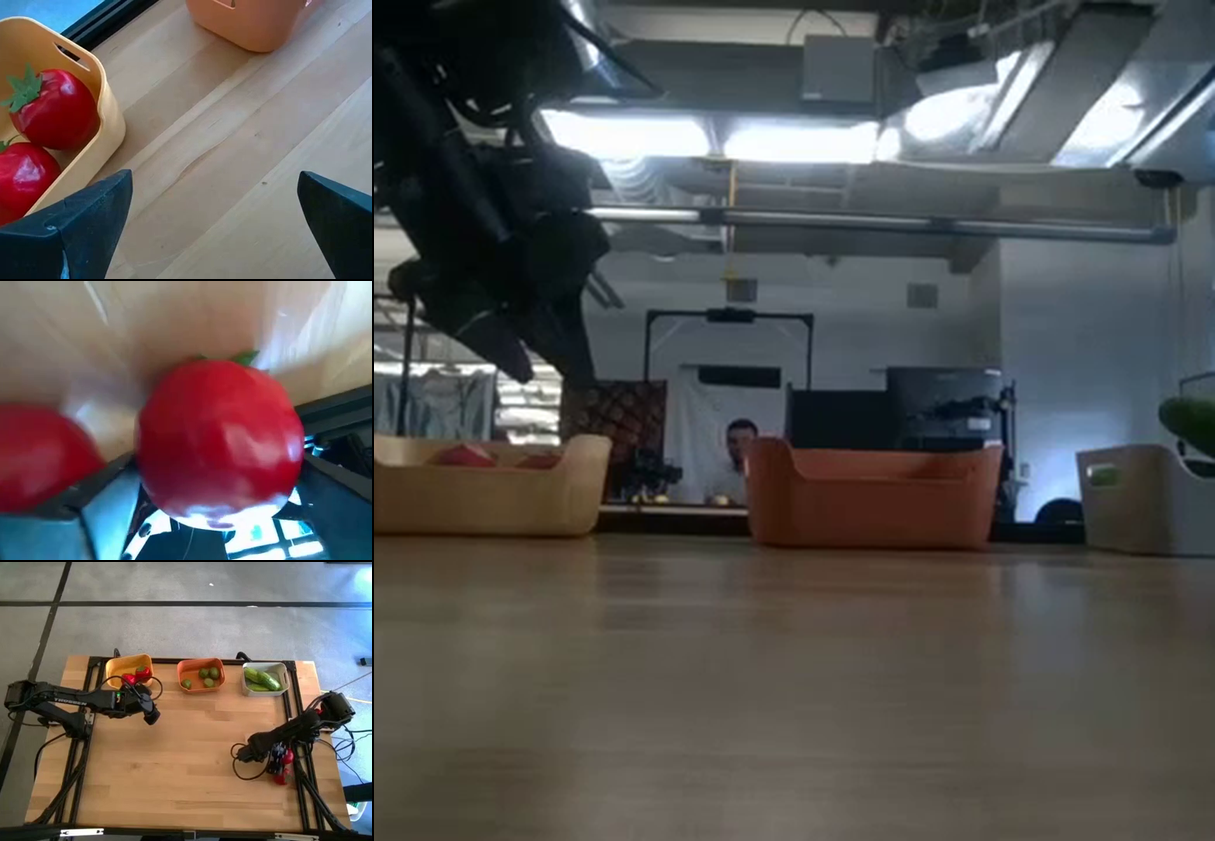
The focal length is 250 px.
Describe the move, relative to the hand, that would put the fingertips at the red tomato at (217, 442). 0.4 cm left, then 2.3 cm up, then 2.7 cm back
